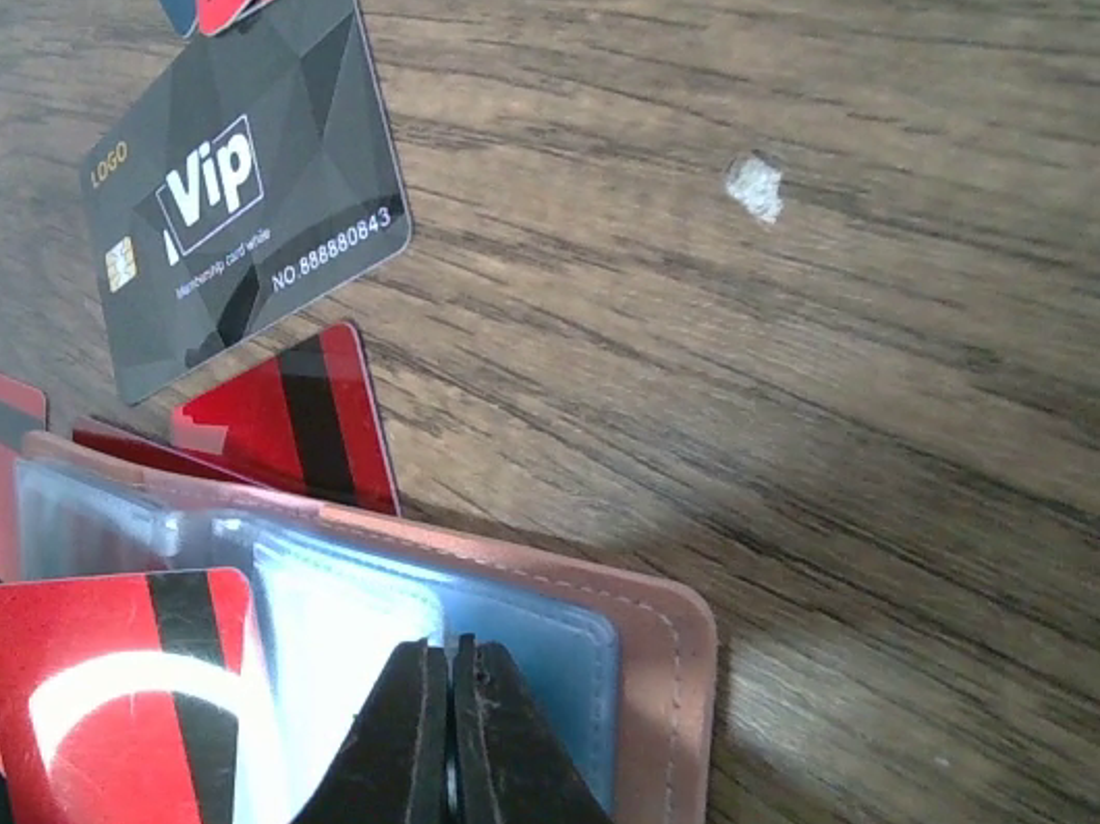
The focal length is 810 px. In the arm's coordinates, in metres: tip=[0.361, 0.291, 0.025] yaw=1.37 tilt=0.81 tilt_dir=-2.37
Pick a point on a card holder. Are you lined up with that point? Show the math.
Card holder: pixel (658, 658)
Where the gripper would land, going straight down: (502, 668)
Error right in the picture ≈ 0.021 m
Error up in the picture ≈ 0.005 m
Picture right, in the arm's axes = (cos(yaw), sin(yaw)) = (cos(1.37), sin(1.37)) = (0.199, 0.980)
Picture up, in the arm's axes = (-sin(yaw), cos(yaw)) = (-0.980, 0.199)
Move = error right · picture right + error up · picture up = 0.021 · (0.199, 0.980) + 0.005 · (-0.980, 0.199) = (-0.001, 0.022) m
Target = tip + move = (0.361, 0.291) + (-0.001, 0.022) = (0.360, 0.313) m
Length of the move = √((-0.001)² + 0.022²) = 0.022 m
Lined up (within 0.02 m)? 0.022 ≥ 0.02, so no
